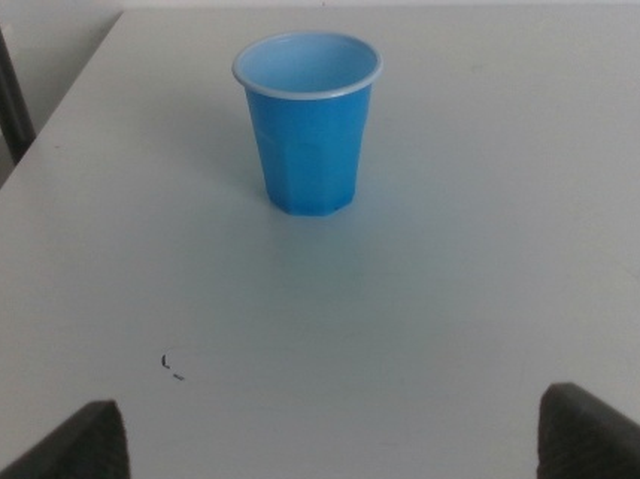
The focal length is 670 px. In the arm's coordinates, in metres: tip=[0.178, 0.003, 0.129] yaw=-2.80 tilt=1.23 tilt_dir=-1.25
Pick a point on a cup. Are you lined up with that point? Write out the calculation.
Cup: at (305, 123)
Where the gripper would land if lowered vertically: below the picture
Gap right in the picture ≈ -0.005 m
Gap up in the picture ≈ 0.224 m
Picture right, in the arm's axes = (cos(yaw), sin(yaw)) = (cos(-2.80), sin(-2.80)) = (-0.942, -0.335)
Picture up, in the arm's axes = (-sin(yaw), cos(yaw)) = (0.335, -0.942)
Move = gap right · picture right + gap up · picture up = -0.005 · (-0.942, -0.335) + 0.224 · (0.335, -0.942) = (0.080, -0.209) m
Target = tip + move = (0.178, 0.003) + (0.080, -0.209) = (0.258, -0.206) m
Distance to move = √(0.080² + (-0.209)²) = 0.224 m
Lined up (within 0.02 m)? 0.224 ≥ 0.02, so no
